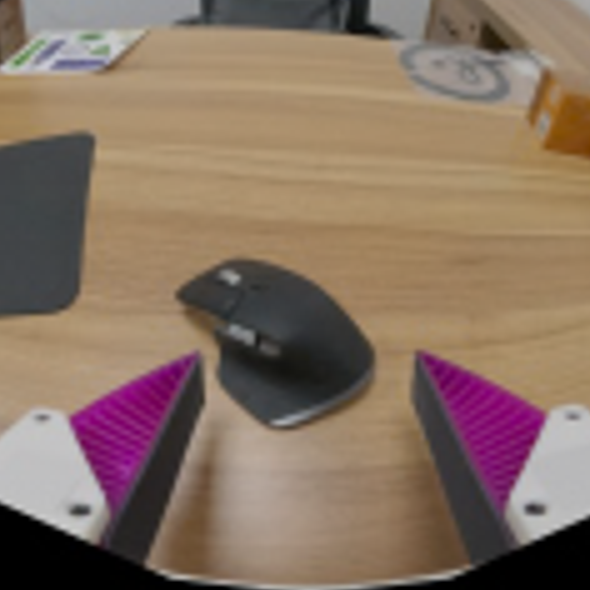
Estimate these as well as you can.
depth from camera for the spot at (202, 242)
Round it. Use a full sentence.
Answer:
From the viewpoint of this photo, the spot at (202, 242) is 0.31 m away.
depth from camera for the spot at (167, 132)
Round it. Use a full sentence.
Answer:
From the viewpoint of this photo, the spot at (167, 132) is 0.38 m away.
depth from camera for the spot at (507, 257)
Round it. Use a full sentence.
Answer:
From the viewpoint of this photo, the spot at (507, 257) is 0.32 m away.
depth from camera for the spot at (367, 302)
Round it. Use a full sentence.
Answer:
From the viewpoint of this photo, the spot at (367, 302) is 0.29 m away.
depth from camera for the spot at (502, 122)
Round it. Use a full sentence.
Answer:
From the viewpoint of this photo, the spot at (502, 122) is 0.44 m away.
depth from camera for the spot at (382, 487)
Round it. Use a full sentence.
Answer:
From the viewpoint of this photo, the spot at (382, 487) is 0.22 m away.
